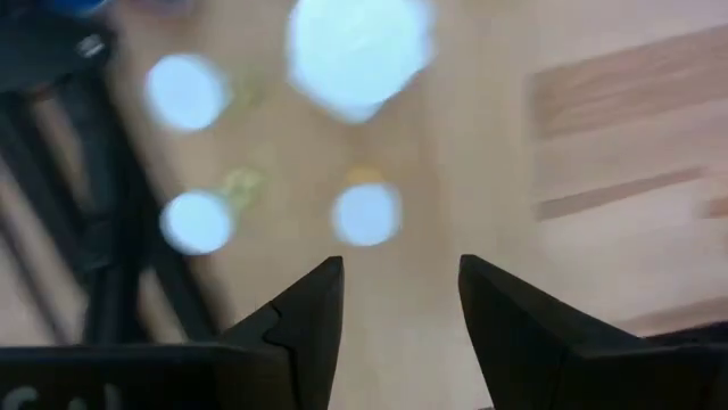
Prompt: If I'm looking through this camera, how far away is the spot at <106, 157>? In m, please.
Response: Around 0.216 m.

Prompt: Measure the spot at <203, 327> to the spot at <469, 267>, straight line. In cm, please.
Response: Straight line: 23.5 cm.

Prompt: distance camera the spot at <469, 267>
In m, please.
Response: I'd estimate 0.099 m.

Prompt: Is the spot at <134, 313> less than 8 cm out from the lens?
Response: no

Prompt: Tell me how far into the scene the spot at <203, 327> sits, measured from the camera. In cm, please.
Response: The spot at <203, 327> sits about 26.8 cm away.

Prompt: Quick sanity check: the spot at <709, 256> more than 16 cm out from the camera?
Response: yes

